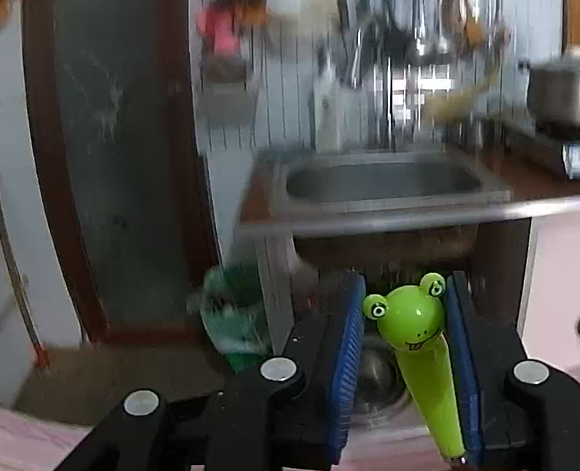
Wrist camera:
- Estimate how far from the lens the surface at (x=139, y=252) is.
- about 158.1 centimetres
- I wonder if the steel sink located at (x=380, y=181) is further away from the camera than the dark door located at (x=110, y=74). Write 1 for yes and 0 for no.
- 0
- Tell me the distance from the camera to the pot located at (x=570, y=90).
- about 90.7 centimetres
